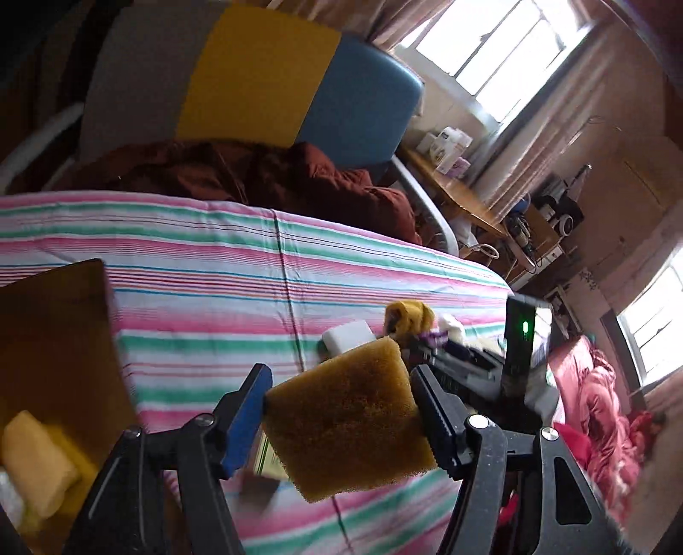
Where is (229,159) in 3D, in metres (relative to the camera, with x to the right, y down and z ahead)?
(-0.281, -0.358, 0.560)

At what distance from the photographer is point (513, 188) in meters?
1.253

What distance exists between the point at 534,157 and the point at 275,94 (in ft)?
4.696

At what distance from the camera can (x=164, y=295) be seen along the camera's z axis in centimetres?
21.3

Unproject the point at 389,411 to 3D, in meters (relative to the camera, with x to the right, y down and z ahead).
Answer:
(0.020, 0.046, 0.099)

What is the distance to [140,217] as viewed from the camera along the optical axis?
240 millimetres

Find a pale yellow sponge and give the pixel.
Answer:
(39, 461)

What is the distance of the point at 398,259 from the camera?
1.476 ft

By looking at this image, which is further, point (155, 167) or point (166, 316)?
point (155, 167)

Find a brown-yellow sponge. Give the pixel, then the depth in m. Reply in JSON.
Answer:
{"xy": [348, 427], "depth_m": 0.100}

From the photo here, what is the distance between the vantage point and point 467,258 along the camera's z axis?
118.7 centimetres

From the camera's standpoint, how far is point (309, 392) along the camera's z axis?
10.7 centimetres

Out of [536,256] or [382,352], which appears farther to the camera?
[536,256]

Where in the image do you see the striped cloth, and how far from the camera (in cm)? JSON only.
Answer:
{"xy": [214, 273], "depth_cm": 25.6}

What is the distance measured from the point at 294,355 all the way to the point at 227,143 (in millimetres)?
671

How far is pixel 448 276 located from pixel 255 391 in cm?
50.7

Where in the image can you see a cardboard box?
(56, 342)

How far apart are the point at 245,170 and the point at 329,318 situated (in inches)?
19.62

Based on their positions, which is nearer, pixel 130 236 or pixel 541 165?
pixel 130 236

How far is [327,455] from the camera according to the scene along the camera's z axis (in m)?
0.098

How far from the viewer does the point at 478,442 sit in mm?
62
